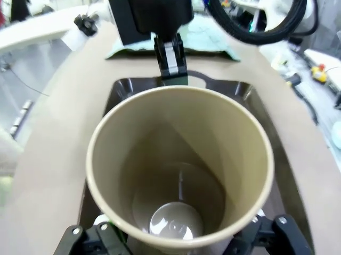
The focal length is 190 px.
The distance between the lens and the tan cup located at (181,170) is 0.17 metres.
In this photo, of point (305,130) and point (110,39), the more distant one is point (110,39).
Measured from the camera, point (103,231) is 0.09 metres away.
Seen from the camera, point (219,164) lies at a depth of 0.14 metres.
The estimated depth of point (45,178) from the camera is 0.25 metres.
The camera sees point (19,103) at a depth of 1.63 metres.
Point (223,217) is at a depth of 0.14 metres.
